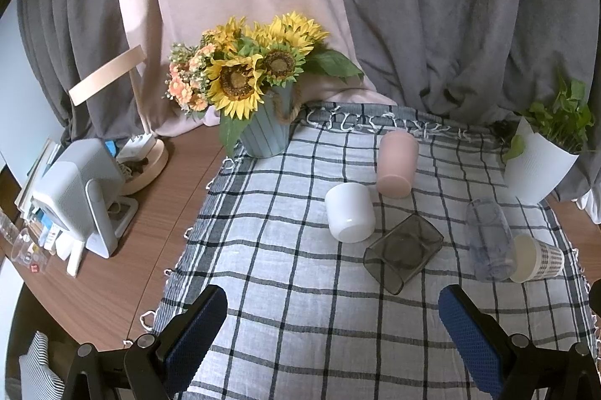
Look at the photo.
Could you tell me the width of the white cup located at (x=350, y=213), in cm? Measured across, the white cup located at (x=350, y=213) comes to 6.3 centimetres.
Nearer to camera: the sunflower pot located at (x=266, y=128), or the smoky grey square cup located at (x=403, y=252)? Weighing the sunflower pot located at (x=266, y=128) against the smoky grey square cup located at (x=403, y=252) for camera distance, the nearer is the smoky grey square cup.
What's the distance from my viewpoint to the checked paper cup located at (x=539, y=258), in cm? The depth of the checked paper cup located at (x=539, y=258) is 27.0 centimetres.
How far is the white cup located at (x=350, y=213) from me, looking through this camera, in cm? Along the camera's viewing axis, the white cup located at (x=350, y=213) is 33.3 centimetres out.
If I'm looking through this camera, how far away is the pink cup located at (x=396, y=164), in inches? Looking through the camera, the pink cup located at (x=396, y=164) is about 15.5 inches away.
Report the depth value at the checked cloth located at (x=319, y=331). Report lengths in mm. Looking through the camera, the checked cloth located at (x=319, y=331) is about 289 millimetres away.
